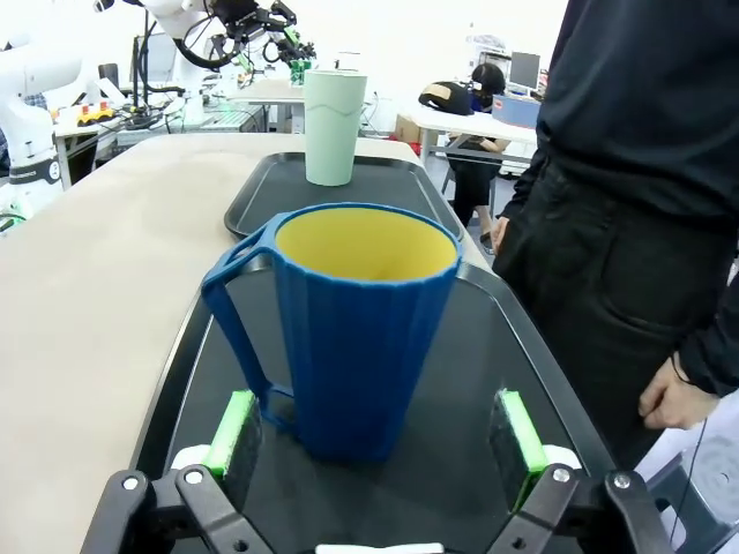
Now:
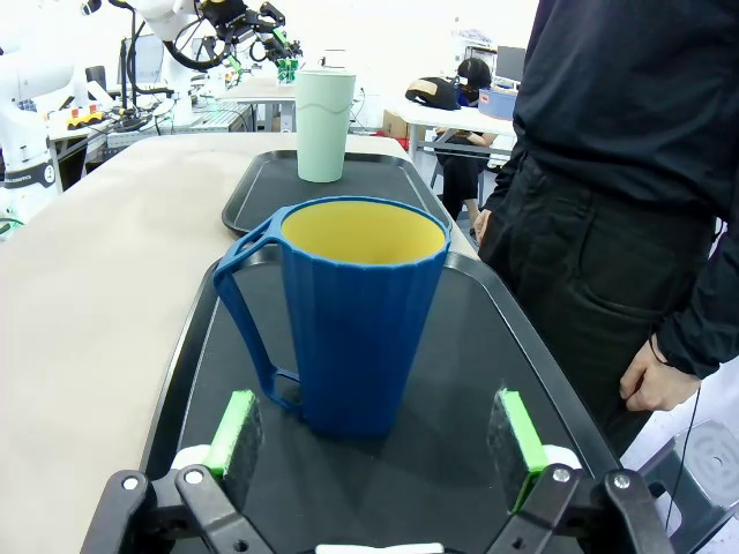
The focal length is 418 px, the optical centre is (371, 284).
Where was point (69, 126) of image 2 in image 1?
[79, 122]
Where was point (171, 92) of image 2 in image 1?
[182, 91]
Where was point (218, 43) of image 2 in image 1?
[228, 41]
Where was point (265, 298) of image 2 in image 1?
[266, 308]
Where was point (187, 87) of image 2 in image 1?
[199, 86]
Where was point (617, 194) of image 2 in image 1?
[641, 205]
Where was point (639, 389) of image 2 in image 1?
[658, 407]
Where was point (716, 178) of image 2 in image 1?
out of view
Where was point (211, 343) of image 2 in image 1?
[207, 356]
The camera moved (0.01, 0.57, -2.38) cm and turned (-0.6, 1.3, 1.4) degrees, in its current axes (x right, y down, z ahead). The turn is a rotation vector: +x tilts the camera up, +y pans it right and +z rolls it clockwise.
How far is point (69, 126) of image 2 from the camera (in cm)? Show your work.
In image 1: (79, 122)
Lens distortion: too large to triangulate
Depth by eye ≈ 151.3 cm
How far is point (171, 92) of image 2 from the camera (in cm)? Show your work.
In image 1: (182, 91)
Lens distortion: too large to triangulate
Depth by eye ≈ 157.2 cm
